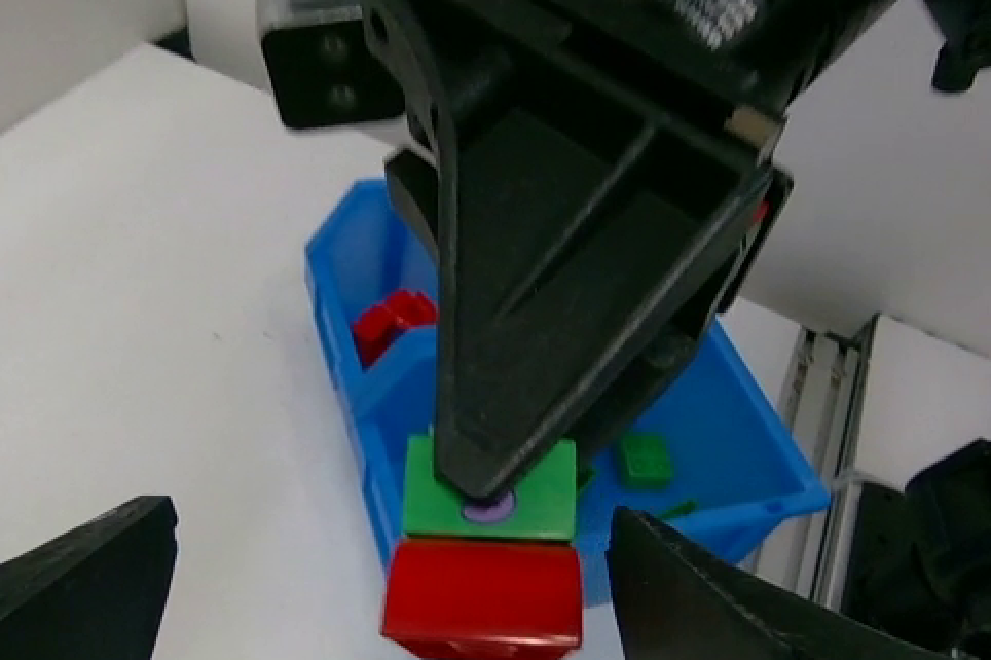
### if the fingers only open to 50 mm, is the square green plastic brick near 646,467 too wide for them? True or false?
False

### To get to the blue bin near 751,480 in this view, which way must the red lego near 467,601 slide, left or right?
right

### Is the red lego near 467,601 positioned on the right or on the left of the square green plastic brick near 646,467, as seen in the image?
left

### Relative to the camera, is the blue bin near 751,480 closer or farther than the red lego near 467,601?
farther

### Which is it for the square green plastic brick near 646,467 to reach the red lego near 467,601: farther from the camera, or closer to it?
closer

